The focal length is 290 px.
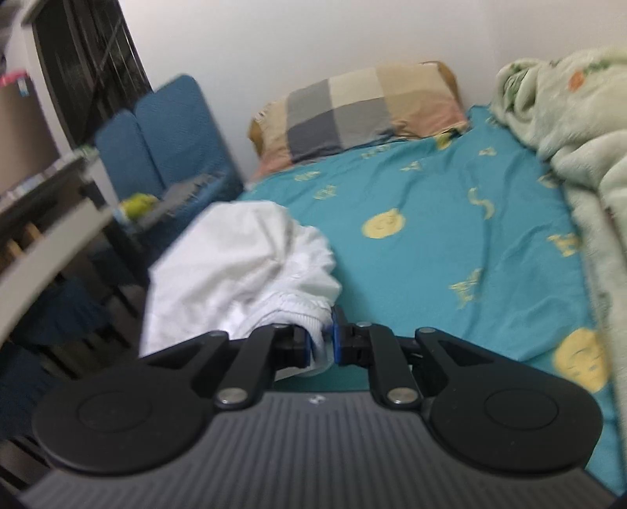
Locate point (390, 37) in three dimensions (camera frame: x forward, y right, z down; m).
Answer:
(0.943, 0.294, -0.839)

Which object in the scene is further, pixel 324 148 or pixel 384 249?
pixel 324 148

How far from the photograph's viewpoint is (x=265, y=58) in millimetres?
1042

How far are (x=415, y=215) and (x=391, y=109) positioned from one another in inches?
20.75

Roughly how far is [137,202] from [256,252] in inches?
38.67

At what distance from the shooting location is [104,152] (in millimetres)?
1194

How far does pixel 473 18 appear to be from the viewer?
0.83 metres

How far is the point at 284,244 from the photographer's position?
1.419 ft

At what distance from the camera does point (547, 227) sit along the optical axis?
0.32m

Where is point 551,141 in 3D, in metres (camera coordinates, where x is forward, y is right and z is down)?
(0.323, 0.363, -0.158)

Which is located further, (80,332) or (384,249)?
(80,332)

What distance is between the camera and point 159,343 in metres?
0.32

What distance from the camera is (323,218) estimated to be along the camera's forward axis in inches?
21.60

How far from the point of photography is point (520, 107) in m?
0.51

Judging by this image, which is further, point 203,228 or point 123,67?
point 123,67

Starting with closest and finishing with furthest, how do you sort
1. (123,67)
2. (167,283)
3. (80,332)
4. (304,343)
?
(304,343)
(167,283)
(80,332)
(123,67)

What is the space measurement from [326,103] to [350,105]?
0.287ft

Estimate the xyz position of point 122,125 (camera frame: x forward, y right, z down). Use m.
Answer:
(1.120, -0.980, -0.589)

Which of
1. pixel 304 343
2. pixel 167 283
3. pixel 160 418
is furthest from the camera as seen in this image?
pixel 167 283

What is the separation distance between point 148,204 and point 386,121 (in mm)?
1006

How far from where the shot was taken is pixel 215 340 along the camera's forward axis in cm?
8.3

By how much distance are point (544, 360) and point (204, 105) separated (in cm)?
142.4

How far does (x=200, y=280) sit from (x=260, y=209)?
153 millimetres
